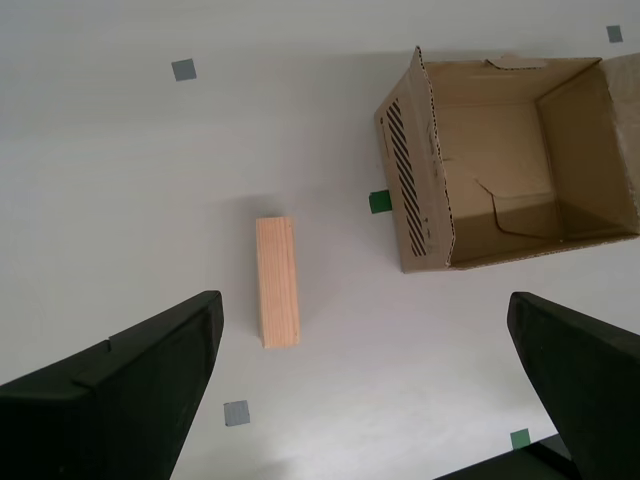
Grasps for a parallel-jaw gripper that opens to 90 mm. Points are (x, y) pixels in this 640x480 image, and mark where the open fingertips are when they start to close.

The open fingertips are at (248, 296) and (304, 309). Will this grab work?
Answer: Yes

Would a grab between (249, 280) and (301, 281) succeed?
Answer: Yes

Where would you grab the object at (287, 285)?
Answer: [[246, 283], [303, 279]]

